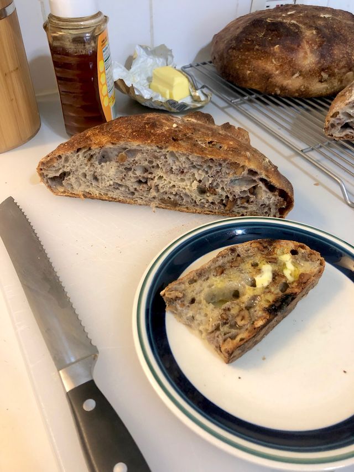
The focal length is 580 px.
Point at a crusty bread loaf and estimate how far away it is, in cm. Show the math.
Location: (170, 167)
Edge pixels: (46, 156), (289, 182)
Apparent size = sqrt((289 - 46)^2 + (182 - 156)^2) = 244 px
Actual size ≈ 23.5 cm
Depth = focal length * actual size / apparent size = 580 * 23.5 / 244 = 55.9 cm
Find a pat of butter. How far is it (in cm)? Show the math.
Location: (170, 83)
Edge pixels: (152, 73), (188, 94)
Apparent size = sqrt((188 - 152)^2 + (94 - 73)^2) = 42 px
Actual size ≈ 5.0 cm
Depth = focal length * actual size / apparent size = 580 * 5.0 / 42 = 69.0 cm
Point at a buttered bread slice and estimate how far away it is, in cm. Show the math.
Location: (244, 292)
Edge pixels: (182, 322), (320, 255)
Apparent size = sqrt((320 - 182)^2 + (322 - 255)^2) = 153 px
Actual size ≈ 12.4 cm
Depth = focal length * actual size / apparent size = 580 * 12.4 / 153 = 47.0 cm
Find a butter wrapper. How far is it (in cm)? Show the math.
Location: (144, 78)
Edge pixels: (113, 62), (203, 105)
Apparent size = sqrt((203 - 113)^2 + (105 - 62)^2) = 100 px
Actual size ≈ 12.3 cm
Depth = focal length * actual size / apparent size = 580 * 12.3 / 100 = 71.3 cm
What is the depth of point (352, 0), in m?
0.872
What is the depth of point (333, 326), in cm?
47.0
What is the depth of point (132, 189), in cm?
58.1
